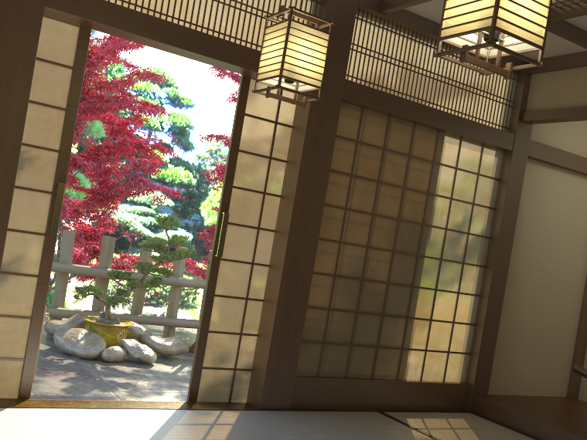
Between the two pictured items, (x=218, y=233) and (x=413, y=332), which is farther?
(x=413, y=332)

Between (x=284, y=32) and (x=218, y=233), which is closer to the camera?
(x=284, y=32)

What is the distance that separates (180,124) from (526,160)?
20.8 feet

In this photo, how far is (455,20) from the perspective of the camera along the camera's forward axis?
206 cm

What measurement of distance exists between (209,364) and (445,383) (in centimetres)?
209

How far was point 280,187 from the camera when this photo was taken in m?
4.86

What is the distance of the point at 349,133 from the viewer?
5.01 m

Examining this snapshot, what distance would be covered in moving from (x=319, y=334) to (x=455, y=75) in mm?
2336

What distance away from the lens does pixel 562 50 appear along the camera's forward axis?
543cm

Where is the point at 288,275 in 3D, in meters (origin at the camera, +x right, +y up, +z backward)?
(-0.04, -0.38, -4.70)

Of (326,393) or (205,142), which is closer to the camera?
(326,393)

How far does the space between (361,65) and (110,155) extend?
145 inches

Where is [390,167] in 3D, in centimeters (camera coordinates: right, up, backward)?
(73, 40, -523)

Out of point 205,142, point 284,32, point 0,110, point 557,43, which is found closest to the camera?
point 284,32

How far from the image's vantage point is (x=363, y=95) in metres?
4.95

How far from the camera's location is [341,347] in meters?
5.10

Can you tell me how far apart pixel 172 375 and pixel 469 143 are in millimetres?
3116

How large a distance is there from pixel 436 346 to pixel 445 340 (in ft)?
0.34

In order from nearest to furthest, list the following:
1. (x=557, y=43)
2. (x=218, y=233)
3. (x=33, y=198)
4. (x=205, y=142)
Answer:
(x=33, y=198), (x=218, y=233), (x=557, y=43), (x=205, y=142)

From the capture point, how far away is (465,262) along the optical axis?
5.70 meters

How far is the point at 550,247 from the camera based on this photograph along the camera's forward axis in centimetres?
624

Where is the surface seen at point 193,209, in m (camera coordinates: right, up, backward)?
(-1.60, 0.17, -10.99)

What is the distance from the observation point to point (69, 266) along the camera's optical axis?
6554 mm
